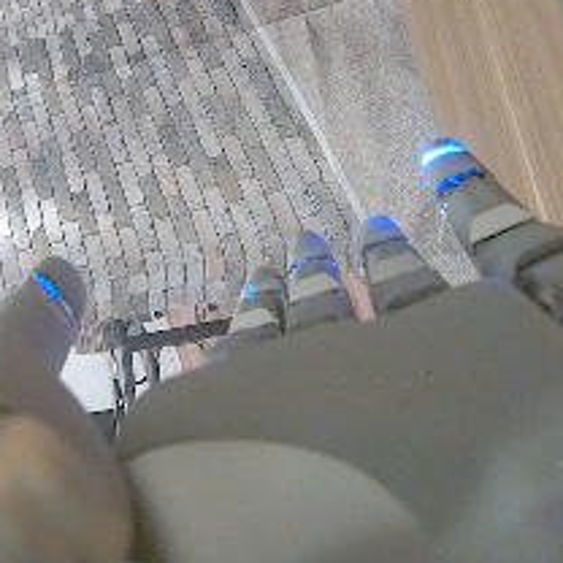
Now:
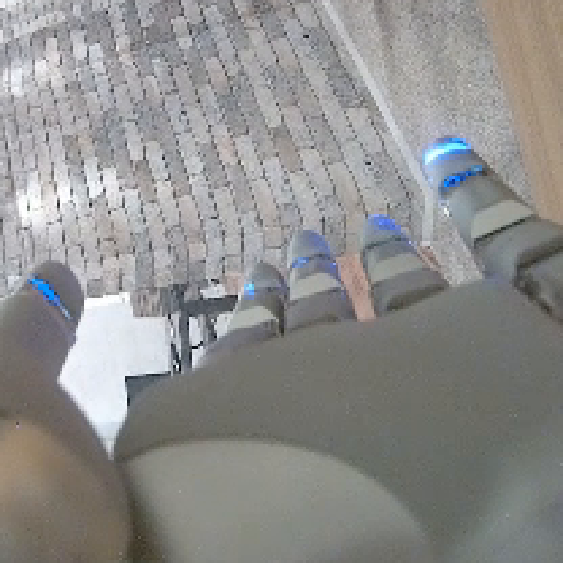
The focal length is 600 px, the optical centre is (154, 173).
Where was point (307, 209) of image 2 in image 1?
[247, 239]
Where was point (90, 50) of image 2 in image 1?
[27, 79]
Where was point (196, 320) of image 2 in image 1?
[139, 355]
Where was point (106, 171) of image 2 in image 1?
[46, 204]
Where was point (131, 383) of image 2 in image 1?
hidden
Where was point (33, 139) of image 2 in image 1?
out of view
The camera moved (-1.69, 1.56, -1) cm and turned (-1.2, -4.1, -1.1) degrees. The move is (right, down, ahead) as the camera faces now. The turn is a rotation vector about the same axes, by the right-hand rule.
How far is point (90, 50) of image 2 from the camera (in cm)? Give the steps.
Same point in image 1: (27, 79)
Lens distortion: small, but non-square pixels can throw off triangulation
Depth ~ 64.1 cm
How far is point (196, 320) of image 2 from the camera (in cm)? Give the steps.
Same point in image 1: (139, 355)
Lens distortion: small, but non-square pixels can throw off triangulation
Depth ~ 60.4 cm
